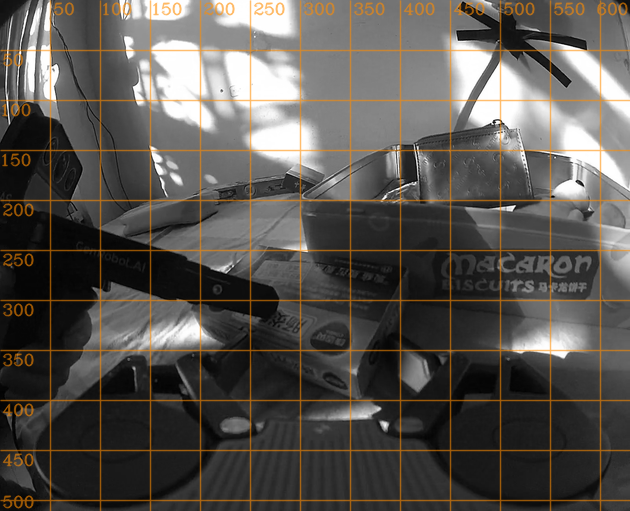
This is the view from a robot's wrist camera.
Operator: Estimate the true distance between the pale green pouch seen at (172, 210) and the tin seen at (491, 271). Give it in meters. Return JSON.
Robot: {"answer_m": 0.452}
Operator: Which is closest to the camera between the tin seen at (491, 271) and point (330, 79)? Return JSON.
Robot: {"answer": "tin seen at (491, 271)"}
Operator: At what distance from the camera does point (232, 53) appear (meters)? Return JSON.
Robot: {"answer_m": 0.445}
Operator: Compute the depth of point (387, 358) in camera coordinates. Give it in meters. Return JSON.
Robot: {"answer_m": 0.142}
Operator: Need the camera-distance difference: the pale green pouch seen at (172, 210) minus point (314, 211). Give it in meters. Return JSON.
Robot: {"answer_m": 0.231}
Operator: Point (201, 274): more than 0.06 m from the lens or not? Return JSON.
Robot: {"answer": true}
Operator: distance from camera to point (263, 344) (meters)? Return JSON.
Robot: {"answer_m": 0.139}
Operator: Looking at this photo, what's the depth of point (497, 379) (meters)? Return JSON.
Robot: {"answer_m": 0.069}
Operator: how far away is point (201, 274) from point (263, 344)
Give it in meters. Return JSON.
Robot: {"answer_m": 0.046}
